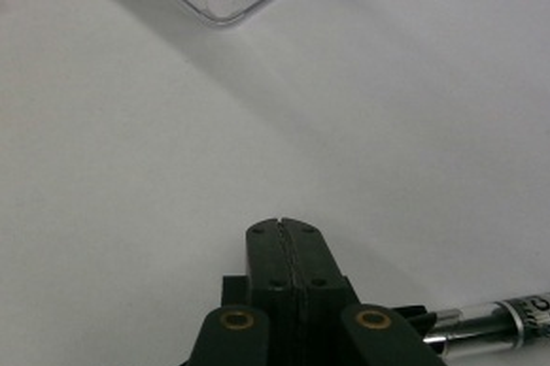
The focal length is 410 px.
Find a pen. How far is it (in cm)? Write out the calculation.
Pixel: (547, 317)
Endpoints: (526, 296), (534, 344)
Apparent size = sqrt((534 - 526)^2 + (344 - 296)^2) = 49 px
Real size ≈ 1.2 cm
Depth = focal length * real size / apparent size = 410 * 1.2 / 49 = 10.0 cm
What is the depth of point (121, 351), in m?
0.106
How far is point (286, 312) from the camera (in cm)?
7.7
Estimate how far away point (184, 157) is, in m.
0.128
